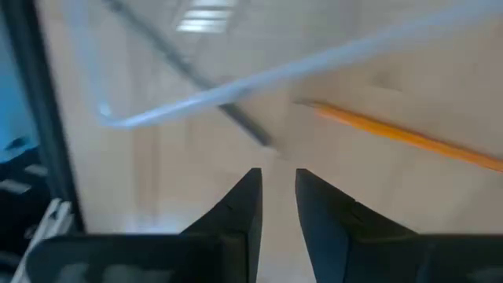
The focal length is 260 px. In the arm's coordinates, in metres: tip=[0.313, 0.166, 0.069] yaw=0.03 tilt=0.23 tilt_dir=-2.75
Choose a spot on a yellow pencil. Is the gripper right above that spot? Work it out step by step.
Yellow pencil: at (331, 111)
Going straight down, the gripper lands at: (290, 124)
Offset right in the image ≈ 0.025 m
Offset up in the image ≈ 0.010 m
Image right, in the arm's axes = (cos(yaw), sin(yaw)) = (cos(0.03), sin(0.03)) = (1.000, 0.030)
Image up, in the arm's axes = (-sin(yaw), cos(yaw)) = (-0.030, 1.000)
Move = offset right × image right + offset up × image up = 0.025 × (1.000, 0.030) + 0.010 × (-0.030, 1.000) = (0.025, 0.011) m
New position = tip + move = (0.313, 0.166) + (0.025, 0.011) = (0.338, 0.177) m
Length of the move = √(0.025² + 0.011²) = 0.027 m
Lined up (within 0.02 m)? 0.027 ≥ 0.02, so no
